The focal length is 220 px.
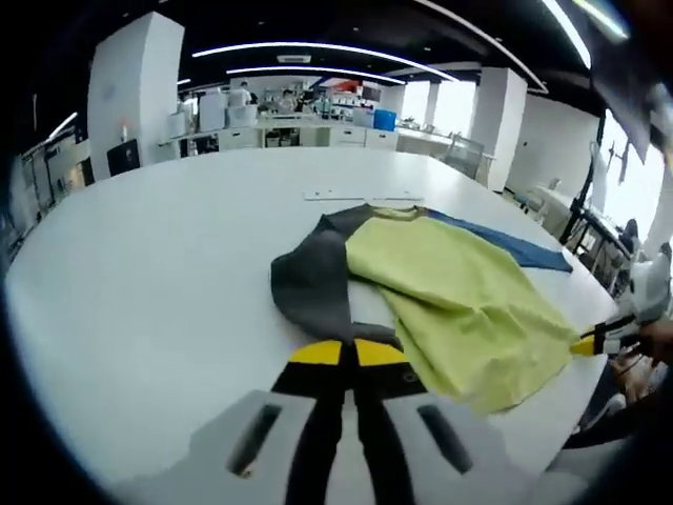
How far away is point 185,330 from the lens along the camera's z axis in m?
0.180

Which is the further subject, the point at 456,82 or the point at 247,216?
the point at 456,82

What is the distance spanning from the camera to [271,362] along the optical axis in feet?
0.572

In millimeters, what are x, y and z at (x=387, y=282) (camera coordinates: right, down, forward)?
(50, 41, 263)

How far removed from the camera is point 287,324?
21.1 centimetres

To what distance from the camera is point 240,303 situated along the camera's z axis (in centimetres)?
22.5

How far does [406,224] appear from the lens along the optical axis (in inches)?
15.89

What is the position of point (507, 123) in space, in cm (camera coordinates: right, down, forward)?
(293.8, -227.1, 274.0)

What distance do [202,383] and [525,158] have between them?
524.1 cm

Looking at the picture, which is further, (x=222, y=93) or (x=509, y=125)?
(x=509, y=125)

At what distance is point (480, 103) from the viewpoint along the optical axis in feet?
9.952

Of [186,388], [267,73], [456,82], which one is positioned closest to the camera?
[186,388]

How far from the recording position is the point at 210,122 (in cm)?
167.9

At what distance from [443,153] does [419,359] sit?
10.873ft

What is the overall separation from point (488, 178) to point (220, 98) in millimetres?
4180

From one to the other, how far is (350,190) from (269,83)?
639.2 centimetres

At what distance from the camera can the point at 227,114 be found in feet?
5.731
